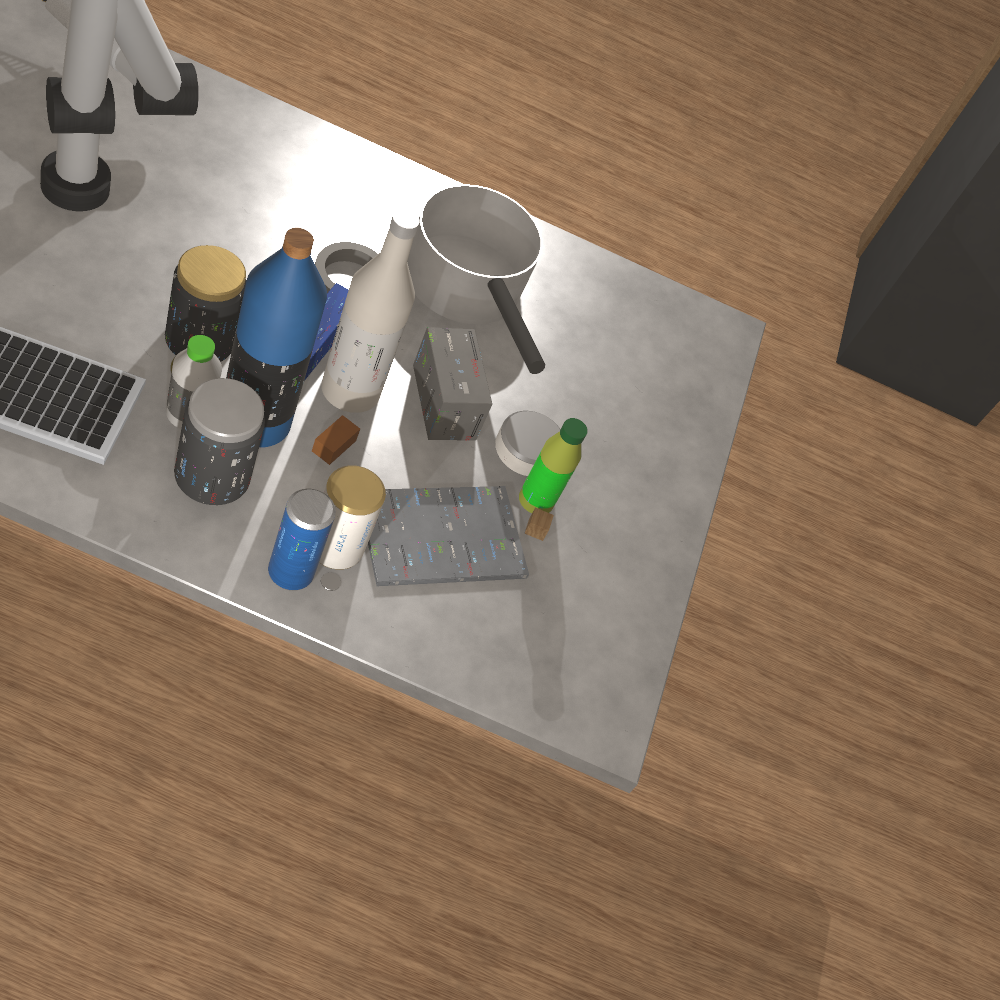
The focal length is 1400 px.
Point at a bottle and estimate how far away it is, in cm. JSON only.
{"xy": [372, 322], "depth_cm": 161.4}
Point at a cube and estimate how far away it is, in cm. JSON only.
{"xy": [539, 524], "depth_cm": 170.0}
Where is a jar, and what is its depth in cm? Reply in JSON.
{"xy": [205, 299], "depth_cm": 162.4}
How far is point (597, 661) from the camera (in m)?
1.642
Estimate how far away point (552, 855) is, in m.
2.190
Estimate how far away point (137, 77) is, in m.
1.757
